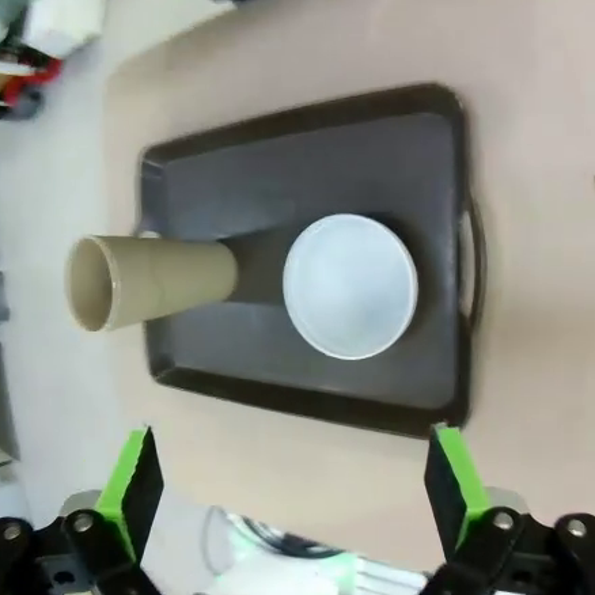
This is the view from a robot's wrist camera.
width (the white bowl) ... 4.6 inches
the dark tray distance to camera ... 16.1 inches
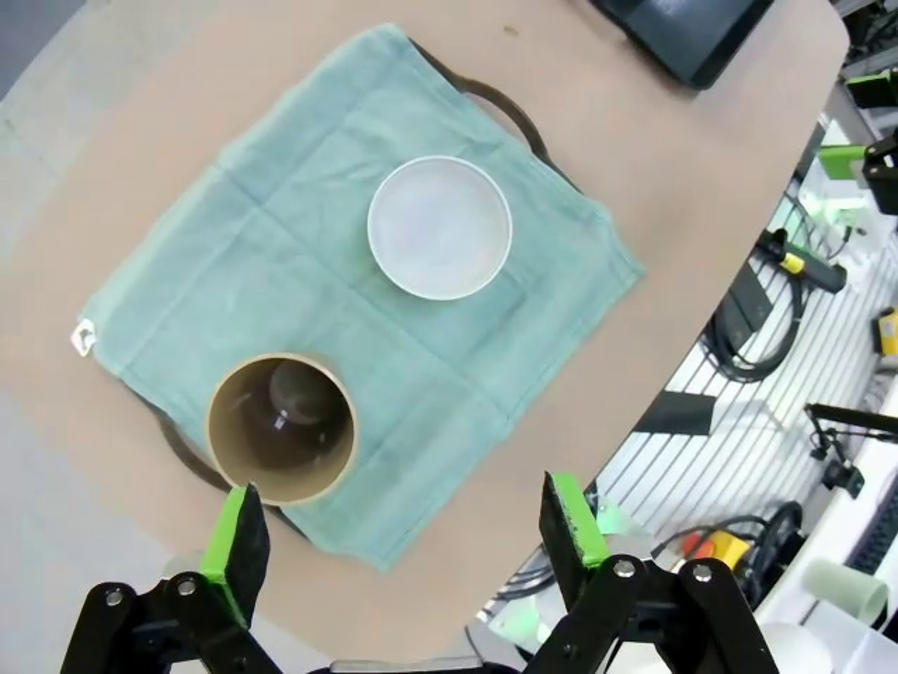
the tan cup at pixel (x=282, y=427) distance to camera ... 16.9 inches
